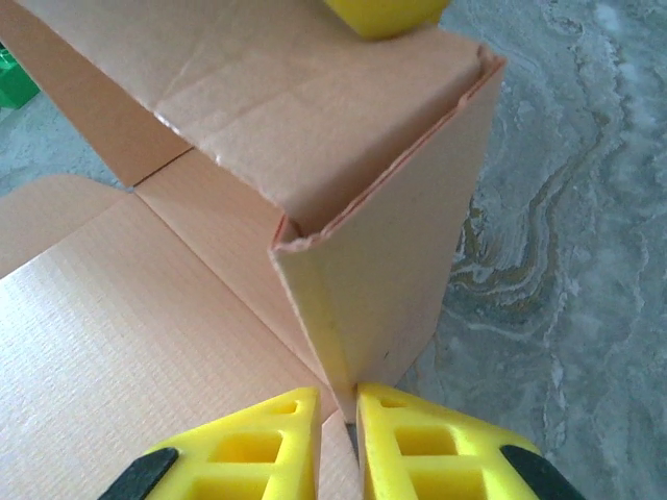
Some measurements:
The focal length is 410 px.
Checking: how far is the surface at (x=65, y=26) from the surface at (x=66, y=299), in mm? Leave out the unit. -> 125
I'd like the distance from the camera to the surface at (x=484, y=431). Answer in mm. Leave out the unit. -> 68
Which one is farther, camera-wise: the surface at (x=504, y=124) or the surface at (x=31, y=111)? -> surface at (x=31, y=111)
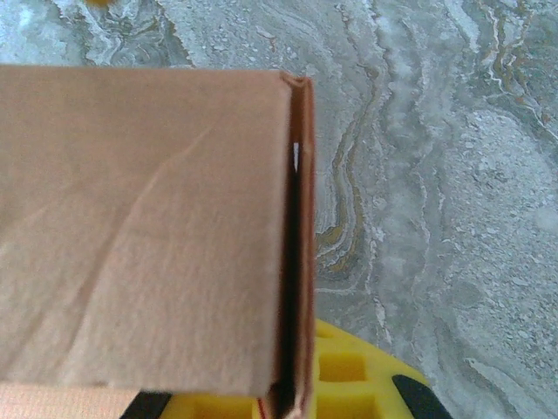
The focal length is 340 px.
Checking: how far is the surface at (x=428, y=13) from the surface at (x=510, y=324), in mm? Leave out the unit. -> 189
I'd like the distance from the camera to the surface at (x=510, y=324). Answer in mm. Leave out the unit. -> 128
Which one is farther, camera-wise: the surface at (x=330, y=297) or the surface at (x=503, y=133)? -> surface at (x=503, y=133)
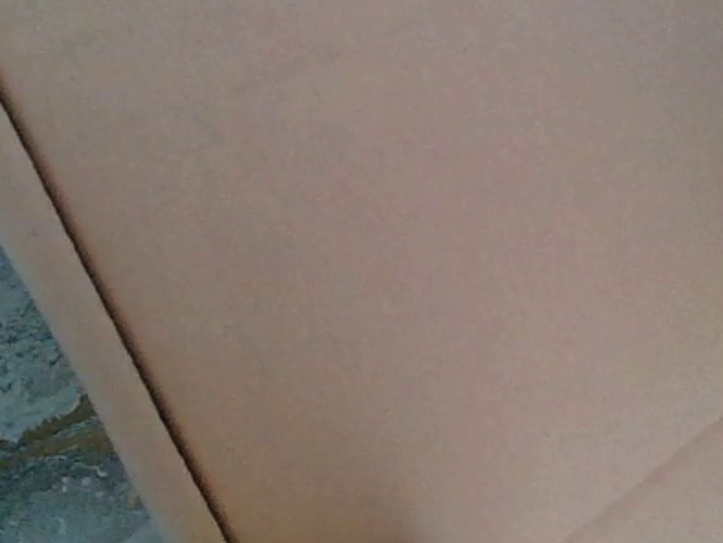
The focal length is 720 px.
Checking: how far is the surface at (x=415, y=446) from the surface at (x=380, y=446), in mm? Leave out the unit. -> 6
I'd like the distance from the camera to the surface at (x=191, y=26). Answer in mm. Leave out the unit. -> 76
